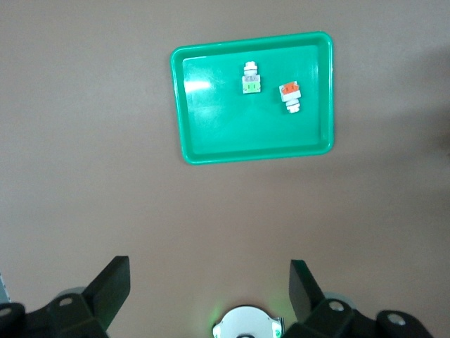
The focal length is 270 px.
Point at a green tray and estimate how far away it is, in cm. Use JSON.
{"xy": [225, 134], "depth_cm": 62.6}
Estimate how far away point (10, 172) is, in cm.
66.6
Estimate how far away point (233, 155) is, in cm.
62.4
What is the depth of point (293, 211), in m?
0.663
